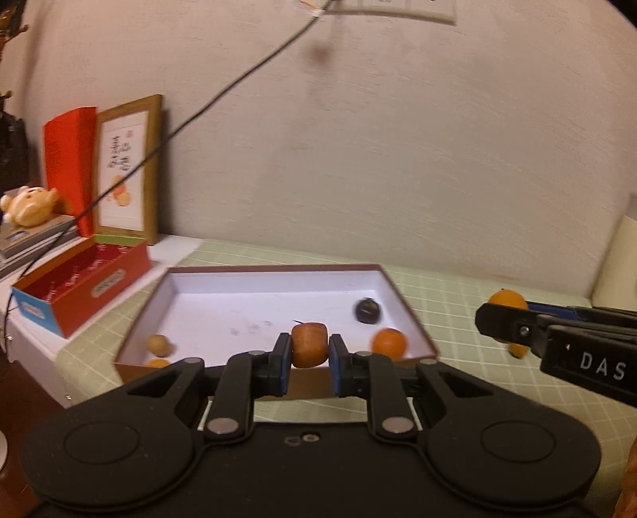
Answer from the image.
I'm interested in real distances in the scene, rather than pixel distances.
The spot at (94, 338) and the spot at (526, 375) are 559 millimetres apart.
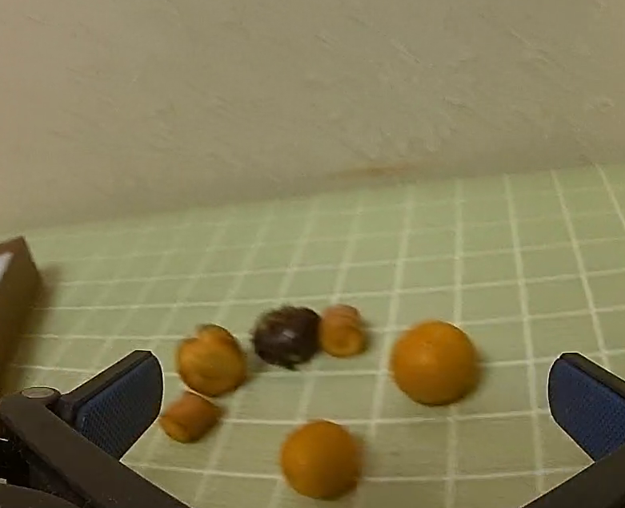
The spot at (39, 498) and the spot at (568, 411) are 104 millimetres apart.
